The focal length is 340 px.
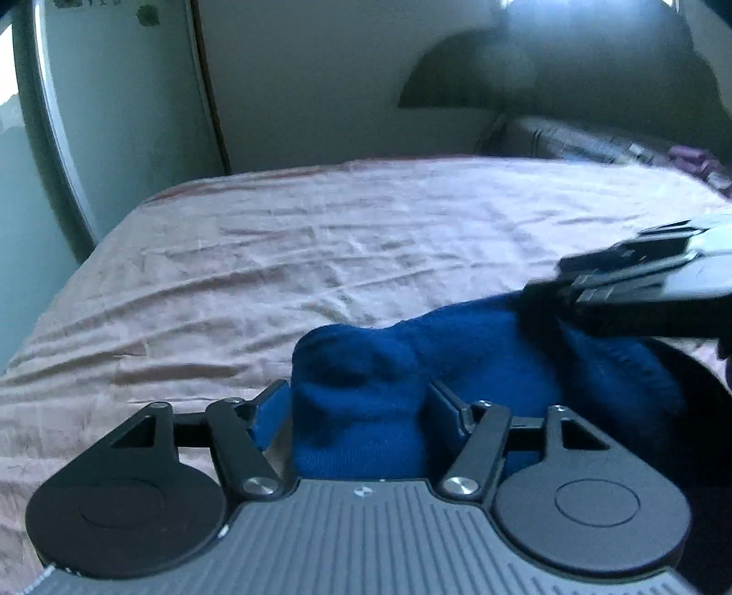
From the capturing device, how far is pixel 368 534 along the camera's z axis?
49 millimetres

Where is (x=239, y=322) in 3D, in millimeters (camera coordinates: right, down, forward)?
(-90, 11, 239)

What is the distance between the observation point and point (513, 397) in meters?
0.146

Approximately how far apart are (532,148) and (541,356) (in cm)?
98.7

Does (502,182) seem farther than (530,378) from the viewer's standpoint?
Yes

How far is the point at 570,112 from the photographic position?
3.495 feet

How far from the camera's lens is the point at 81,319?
0.257 meters

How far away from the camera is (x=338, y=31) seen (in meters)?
0.964

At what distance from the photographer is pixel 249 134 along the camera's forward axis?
1.248 metres

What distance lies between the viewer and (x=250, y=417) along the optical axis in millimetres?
97

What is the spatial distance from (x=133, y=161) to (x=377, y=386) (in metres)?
1.015

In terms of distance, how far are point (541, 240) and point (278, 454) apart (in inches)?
11.72

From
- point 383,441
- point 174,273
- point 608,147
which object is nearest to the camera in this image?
point 383,441

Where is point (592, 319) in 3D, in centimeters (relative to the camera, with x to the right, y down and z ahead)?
(10.1, 0.5, 12.4)

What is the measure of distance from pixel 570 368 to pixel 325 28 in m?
1.371

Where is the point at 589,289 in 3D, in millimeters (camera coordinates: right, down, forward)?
(107, -9, 134)

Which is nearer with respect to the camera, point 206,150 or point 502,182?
point 502,182

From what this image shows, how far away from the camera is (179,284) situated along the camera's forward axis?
0.929ft

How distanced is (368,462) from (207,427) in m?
0.066

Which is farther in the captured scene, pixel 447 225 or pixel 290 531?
pixel 447 225

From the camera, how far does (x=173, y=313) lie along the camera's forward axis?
0.253 meters

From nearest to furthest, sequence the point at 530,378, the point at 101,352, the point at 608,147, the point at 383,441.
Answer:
the point at 383,441
the point at 530,378
the point at 101,352
the point at 608,147

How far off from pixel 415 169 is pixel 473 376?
0.396 meters
